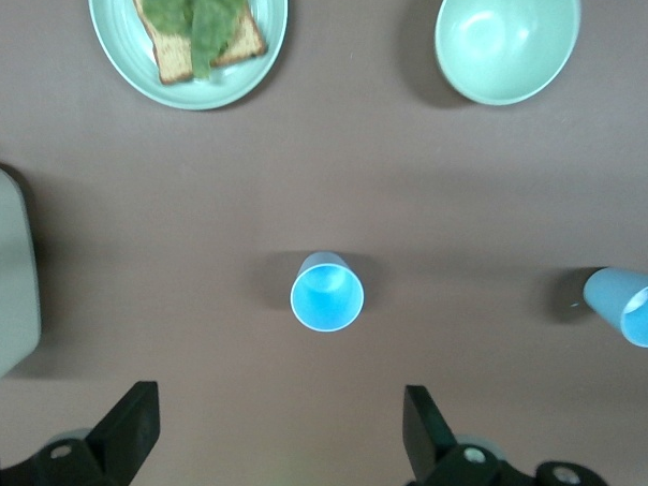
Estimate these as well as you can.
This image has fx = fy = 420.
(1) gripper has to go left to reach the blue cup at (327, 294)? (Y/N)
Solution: N
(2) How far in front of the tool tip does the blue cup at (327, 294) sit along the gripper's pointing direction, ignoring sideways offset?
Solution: 339 millimetres.
